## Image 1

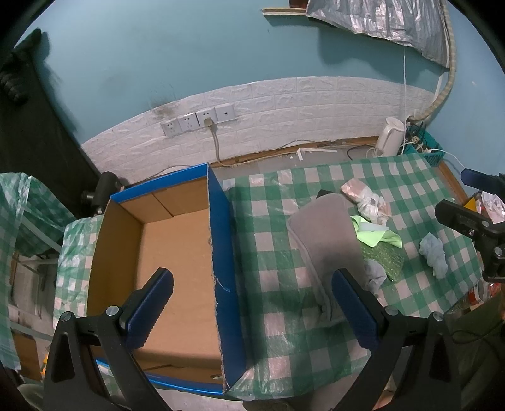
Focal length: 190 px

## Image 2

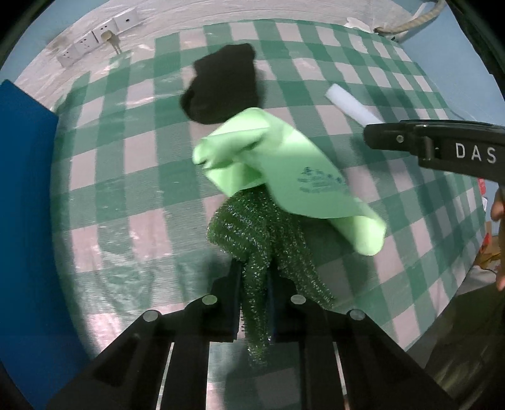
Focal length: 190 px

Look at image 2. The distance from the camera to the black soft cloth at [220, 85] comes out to 10.5 centimetres.
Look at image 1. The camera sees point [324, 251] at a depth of 26.6 centimetres.
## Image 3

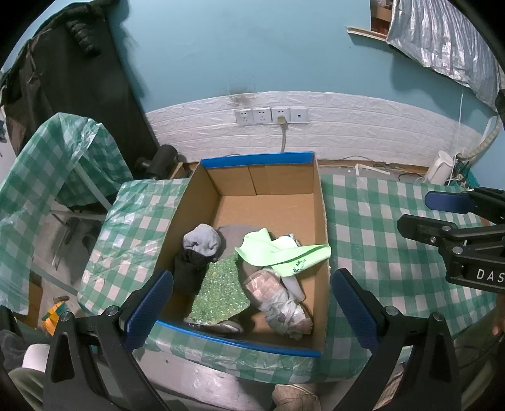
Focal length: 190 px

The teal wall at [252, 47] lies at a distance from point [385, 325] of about 85.9 centimetres.
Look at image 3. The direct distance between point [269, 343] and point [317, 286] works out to 11.5 centimetres.
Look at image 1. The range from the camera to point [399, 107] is 75.0 centimetres.
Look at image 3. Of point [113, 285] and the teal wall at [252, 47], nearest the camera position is point [113, 285].
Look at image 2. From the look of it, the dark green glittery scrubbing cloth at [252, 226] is 10.2 centimetres from the camera.
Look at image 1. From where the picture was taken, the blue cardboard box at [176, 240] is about 36.1 centimetres away.
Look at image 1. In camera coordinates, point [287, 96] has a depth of 72.8 centimetres.
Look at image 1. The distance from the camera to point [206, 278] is 31.2 centimetres.
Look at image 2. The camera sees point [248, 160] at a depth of 11.4 centimetres.
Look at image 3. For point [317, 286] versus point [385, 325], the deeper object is point [317, 286].
